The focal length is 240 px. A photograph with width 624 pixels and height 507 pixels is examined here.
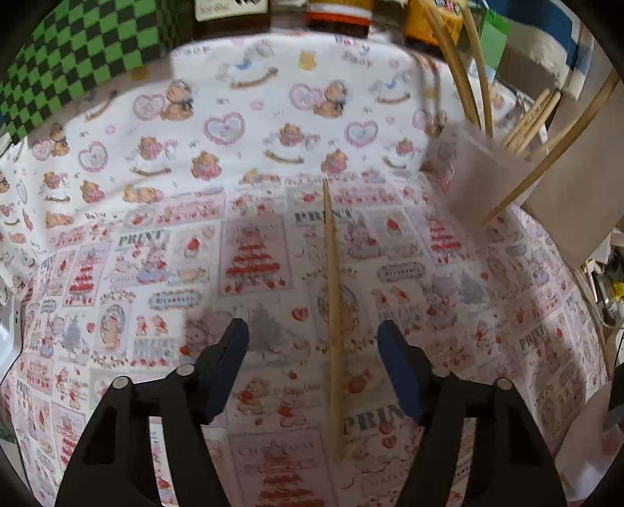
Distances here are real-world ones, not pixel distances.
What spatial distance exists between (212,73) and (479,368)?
30.5 centimetres

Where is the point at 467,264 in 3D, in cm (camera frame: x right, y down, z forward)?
(14.9, 0.4, 19.2)

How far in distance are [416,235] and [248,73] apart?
0.202 metres

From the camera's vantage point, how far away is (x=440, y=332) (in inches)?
6.04

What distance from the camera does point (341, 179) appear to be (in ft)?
0.802

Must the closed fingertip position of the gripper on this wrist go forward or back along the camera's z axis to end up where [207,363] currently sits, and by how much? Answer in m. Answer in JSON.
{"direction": "back", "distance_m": 0.055}

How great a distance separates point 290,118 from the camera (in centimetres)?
18.6

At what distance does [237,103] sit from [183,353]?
193 mm

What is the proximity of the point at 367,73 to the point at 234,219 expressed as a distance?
0.586 feet

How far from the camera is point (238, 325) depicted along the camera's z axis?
0.330 ft

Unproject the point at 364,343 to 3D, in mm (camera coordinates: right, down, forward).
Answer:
(35, 54, 148)

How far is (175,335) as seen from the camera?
0.139 meters

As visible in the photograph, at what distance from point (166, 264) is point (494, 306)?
0.287 metres

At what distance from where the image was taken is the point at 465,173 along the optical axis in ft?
0.628

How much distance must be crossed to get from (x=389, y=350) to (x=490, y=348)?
128 millimetres

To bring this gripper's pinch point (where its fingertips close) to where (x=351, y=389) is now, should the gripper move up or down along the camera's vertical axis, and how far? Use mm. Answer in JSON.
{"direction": "down", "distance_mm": 44}

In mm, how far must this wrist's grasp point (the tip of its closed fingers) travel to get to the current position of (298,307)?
31

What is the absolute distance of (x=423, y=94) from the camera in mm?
180

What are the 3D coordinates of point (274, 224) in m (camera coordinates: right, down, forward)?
(-0.031, -0.031, 0.202)

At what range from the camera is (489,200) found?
0.189 m

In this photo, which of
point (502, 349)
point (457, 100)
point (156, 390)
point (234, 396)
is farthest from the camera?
point (457, 100)

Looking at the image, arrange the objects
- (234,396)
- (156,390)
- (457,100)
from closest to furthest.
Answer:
(156,390), (234,396), (457,100)

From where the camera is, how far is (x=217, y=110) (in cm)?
15.9

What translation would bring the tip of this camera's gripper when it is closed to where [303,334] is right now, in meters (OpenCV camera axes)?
(-0.004, 0.013, 0.018)

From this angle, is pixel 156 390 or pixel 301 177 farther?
pixel 301 177

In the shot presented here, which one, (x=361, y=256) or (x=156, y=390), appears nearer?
(x=156, y=390)

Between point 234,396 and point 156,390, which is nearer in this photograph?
point 156,390
